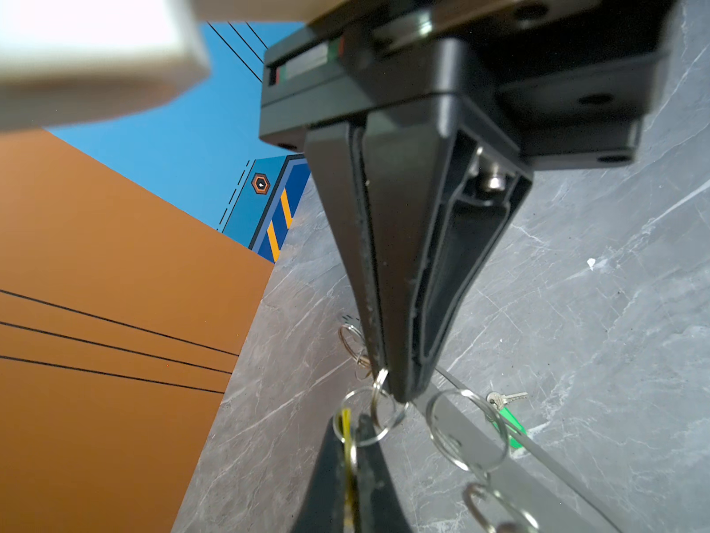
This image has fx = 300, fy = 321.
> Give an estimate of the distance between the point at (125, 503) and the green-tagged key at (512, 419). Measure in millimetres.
618mm
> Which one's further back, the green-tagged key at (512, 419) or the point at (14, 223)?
the point at (14, 223)
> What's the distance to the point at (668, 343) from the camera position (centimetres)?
28cm
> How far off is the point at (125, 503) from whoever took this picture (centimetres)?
50cm
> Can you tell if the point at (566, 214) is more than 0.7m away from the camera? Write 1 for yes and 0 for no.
0
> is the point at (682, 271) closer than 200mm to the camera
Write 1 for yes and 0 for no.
0
